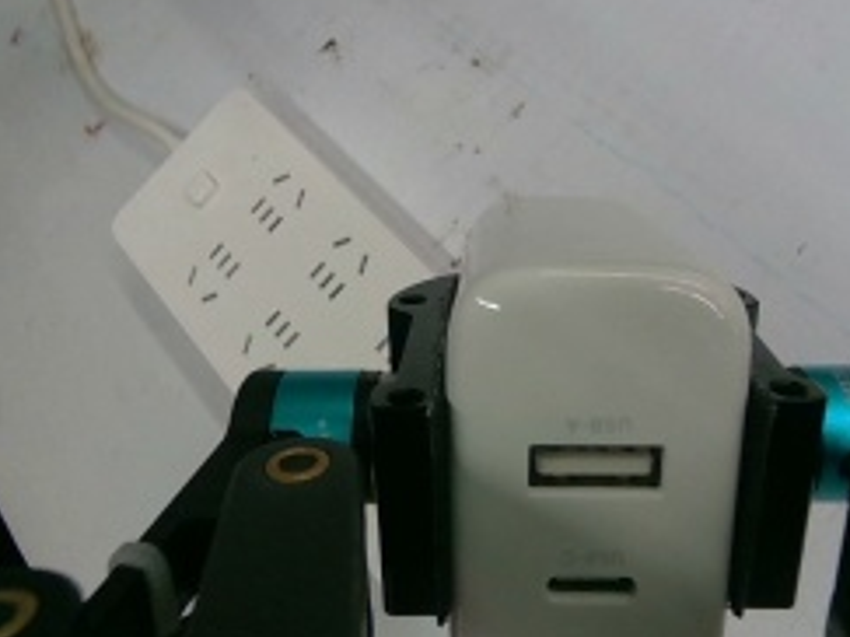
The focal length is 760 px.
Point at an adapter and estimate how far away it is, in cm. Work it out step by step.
Pixel: (603, 337)
Edge pixels: (452, 455), (736, 455)
Size in the image = 736 - 452 = 284 px
Physical size ≈ 3.0 cm
Distance = focal length · physical size / size in the image = 760 · 3.0 / 284 = 8.0 cm
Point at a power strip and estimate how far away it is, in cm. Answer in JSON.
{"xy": [271, 246], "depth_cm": 29.9}
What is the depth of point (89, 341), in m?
0.35
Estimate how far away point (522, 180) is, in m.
0.30
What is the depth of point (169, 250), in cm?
31.5
